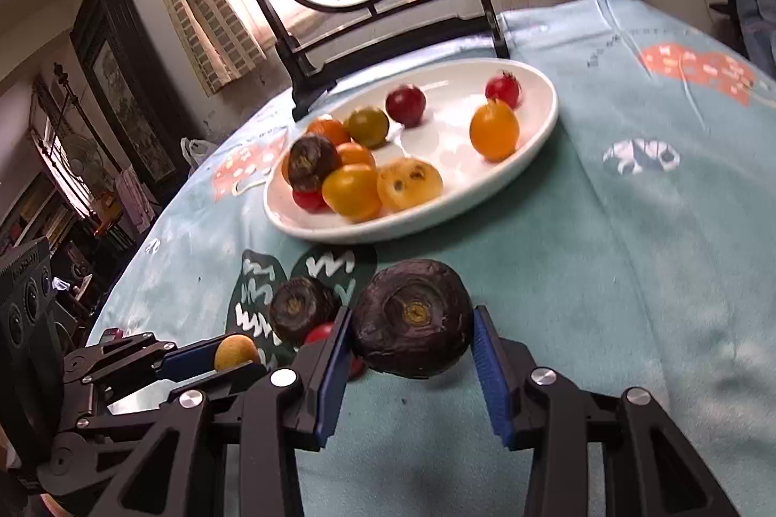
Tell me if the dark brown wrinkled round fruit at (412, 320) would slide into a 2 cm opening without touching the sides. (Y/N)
N
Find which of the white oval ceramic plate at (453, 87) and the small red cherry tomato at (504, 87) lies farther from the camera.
The white oval ceramic plate
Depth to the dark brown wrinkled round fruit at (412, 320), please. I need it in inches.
4.3 in
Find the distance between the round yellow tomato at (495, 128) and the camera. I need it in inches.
7.9 in
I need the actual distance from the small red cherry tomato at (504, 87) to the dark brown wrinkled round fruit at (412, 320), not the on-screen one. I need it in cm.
21.8 cm
